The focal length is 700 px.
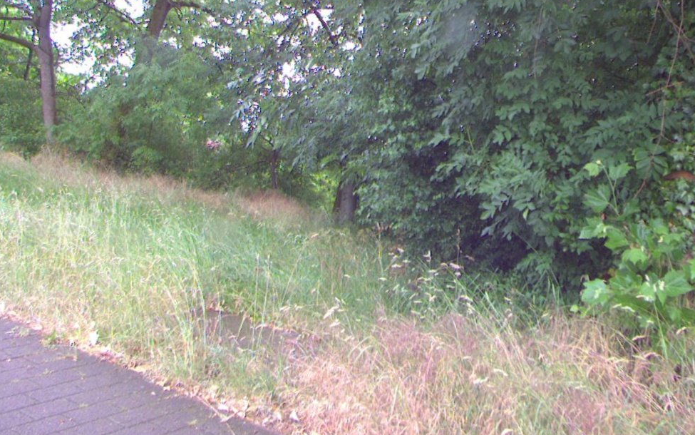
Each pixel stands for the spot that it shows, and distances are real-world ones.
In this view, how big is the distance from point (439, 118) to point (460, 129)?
53 cm

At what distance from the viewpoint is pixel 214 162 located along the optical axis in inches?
611

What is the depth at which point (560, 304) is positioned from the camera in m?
4.53

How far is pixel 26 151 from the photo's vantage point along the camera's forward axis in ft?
51.6

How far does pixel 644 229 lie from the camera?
4314 millimetres

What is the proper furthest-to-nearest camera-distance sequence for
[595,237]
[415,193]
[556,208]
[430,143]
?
[415,193]
[430,143]
[556,208]
[595,237]

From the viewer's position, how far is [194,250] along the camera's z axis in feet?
21.8

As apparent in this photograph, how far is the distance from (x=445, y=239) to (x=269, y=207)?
8512 millimetres

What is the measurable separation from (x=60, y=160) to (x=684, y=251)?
13908 millimetres

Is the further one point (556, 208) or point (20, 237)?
point (20, 237)

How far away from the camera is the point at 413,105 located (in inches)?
209

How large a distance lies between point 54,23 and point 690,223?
57.1ft

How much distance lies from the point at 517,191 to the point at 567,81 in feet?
2.49

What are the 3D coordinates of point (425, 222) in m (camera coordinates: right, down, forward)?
(0.66, 0.04, 5.85)

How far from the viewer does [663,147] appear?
14.0 feet

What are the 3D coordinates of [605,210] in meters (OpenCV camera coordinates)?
(1.50, -0.04, 4.03)

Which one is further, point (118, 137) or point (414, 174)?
point (118, 137)

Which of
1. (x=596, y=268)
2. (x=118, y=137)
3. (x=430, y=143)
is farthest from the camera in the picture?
(x=118, y=137)

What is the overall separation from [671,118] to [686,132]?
124mm

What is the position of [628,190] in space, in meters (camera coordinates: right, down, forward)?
(1.76, -0.16, 4.33)

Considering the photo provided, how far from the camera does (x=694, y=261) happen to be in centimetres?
403

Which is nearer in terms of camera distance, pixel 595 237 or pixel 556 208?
pixel 595 237

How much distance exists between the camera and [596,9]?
4.43m
